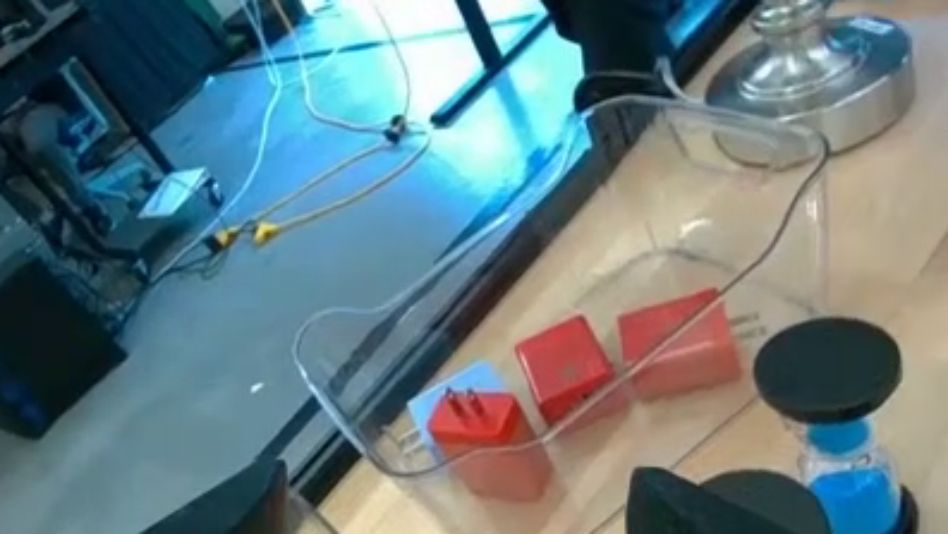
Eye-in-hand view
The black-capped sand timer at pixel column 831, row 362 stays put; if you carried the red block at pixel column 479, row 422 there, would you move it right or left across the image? right
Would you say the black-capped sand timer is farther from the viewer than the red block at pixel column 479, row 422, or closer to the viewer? closer
